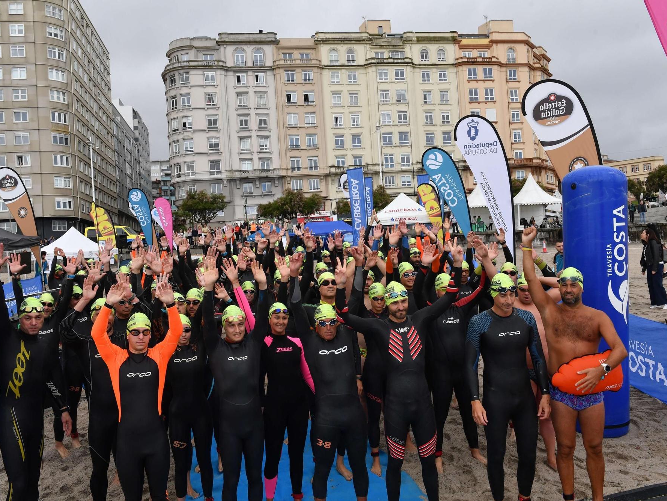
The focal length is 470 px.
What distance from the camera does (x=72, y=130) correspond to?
50403 mm

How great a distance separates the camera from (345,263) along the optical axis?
6729 mm

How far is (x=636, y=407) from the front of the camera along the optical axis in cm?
686

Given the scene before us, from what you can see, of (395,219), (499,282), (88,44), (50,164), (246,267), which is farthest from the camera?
(88,44)

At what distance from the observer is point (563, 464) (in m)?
4.47

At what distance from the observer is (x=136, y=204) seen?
51.6 feet

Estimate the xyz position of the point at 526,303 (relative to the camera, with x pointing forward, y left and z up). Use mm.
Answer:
(5715, -2330, -640)

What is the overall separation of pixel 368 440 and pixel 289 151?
53.1 meters

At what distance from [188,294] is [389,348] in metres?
2.66

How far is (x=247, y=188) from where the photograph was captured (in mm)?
56272

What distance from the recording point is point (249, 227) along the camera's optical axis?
93.0 feet

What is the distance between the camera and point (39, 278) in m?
13.3

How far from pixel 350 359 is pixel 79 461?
13.9ft

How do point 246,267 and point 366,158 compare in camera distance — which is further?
point 366,158

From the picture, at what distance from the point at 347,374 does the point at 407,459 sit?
2.06m

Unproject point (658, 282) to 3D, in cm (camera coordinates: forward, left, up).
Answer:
(1179, -809, -78)

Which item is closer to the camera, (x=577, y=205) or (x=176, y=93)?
(x=577, y=205)

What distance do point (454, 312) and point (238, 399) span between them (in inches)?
110

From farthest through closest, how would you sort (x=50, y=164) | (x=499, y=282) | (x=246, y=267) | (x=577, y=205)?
(x=50, y=164) → (x=246, y=267) → (x=577, y=205) → (x=499, y=282)

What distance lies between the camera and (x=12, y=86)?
4711 cm

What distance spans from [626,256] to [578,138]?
2.33 metres

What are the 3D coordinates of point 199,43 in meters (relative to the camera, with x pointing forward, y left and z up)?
(54.56, 15.56, 24.08)
